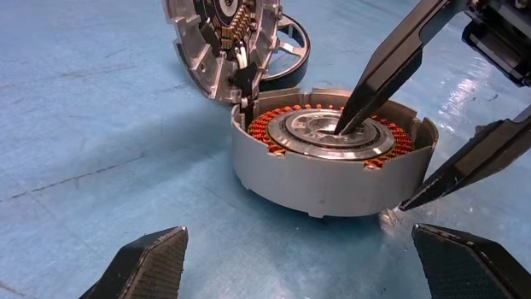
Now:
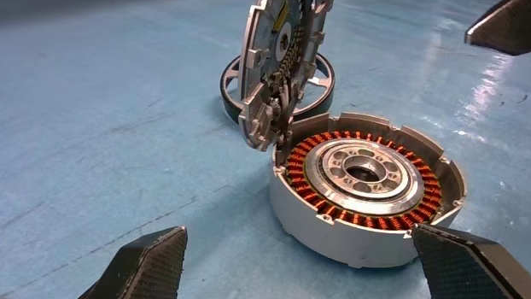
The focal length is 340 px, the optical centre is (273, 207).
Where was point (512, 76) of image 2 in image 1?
[487, 76]
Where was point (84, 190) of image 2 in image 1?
[16, 133]
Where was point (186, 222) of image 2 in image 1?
[132, 178]
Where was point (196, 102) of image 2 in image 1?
[161, 58]
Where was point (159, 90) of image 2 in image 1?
[121, 42]
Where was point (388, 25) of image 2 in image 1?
[371, 12]
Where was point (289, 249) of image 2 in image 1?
[242, 215]
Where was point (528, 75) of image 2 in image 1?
[500, 77]
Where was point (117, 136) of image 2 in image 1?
[65, 81]
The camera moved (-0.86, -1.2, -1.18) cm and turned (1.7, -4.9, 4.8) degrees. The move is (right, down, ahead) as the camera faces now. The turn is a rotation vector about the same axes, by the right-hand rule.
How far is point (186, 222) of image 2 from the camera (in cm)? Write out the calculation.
Same point in image 1: (132, 178)
Lens distortion: small
Without the rotation = (132, 178) rotated by (-1.7, 4.9, -4.8) degrees = (164, 199)
Parallax in y = 199 - 222 = -23 px
Pixels from centre = 199 - 207 = -8 px
Depth = (focal length * move down - pixels from centre * move ahead) / parallax = (340 * (-1.2) - (-8) * (-1.18)) / (-23) = (-408 - 9.44) / (-23) = -417.44 / (-23) = 18.1 cm
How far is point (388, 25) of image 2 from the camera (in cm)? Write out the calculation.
Same point in image 1: (371, 12)
Lens distortion: small
Without the rotation = (371, 12) rotated by (-1.7, 4.9, -4.8) degrees = (385, 11)
Parallax in y = 11 - 25 = -14 px
Pixels from centre = 11 - 207 = -196 px
Depth = (focal length * move down - pixels from centre * move ahead) / parallax = (340 * (-1.2) - (-196) * (-1.18)) / (-14) = (-408 - 231.28) / (-14) = -639.28 / (-14) = 45.7 cm
